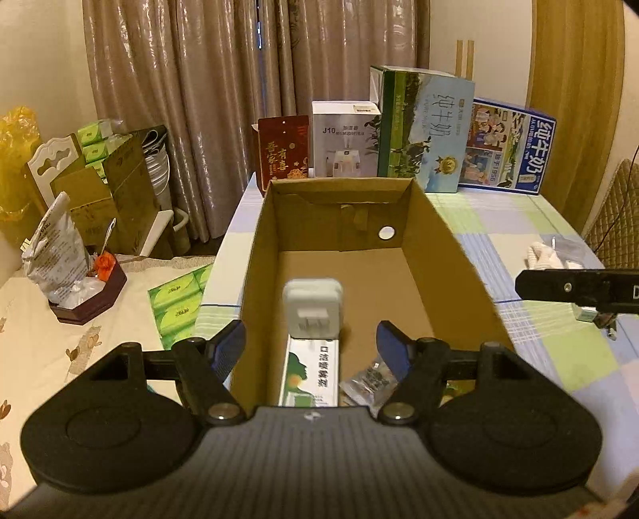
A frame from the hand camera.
Is the spot at pixel (x=89, y=327) nearer the camera than the white square plug-in night light at (x=314, y=311) is? No
Which has more distance from the camera: the open cardboard box at (x=447, y=256) or the spot at pixel (x=159, y=79)? The spot at pixel (x=159, y=79)
Compute the depth of the silvery wrapped packet at (x=370, y=379) in camera coordinates. Approx. 28.3 cm
Depth ordering question: the white-and-green carton at (x=312, y=373) in front of the bag at (x=72, y=276) relative to the camera? Yes
How much distance separates the camera from the spot at pixel (x=429, y=270)? Approx. 36.6 cm
Could you check if the spot at pixel (x=269, y=163) is closer to the camera than 100 cm? Yes
